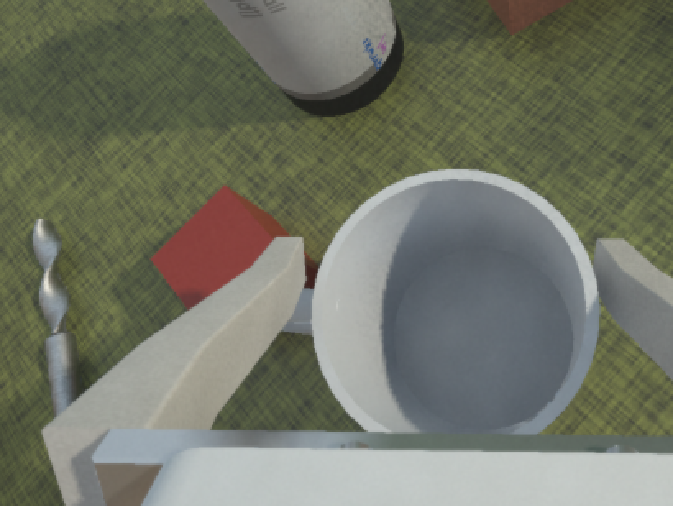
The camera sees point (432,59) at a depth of 9.5 in.
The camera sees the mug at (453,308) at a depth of 8.1 in.
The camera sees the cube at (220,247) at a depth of 8.2 in.
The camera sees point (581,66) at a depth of 8.4 in.
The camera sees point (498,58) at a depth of 9.0 in.
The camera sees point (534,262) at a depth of 7.6 in.
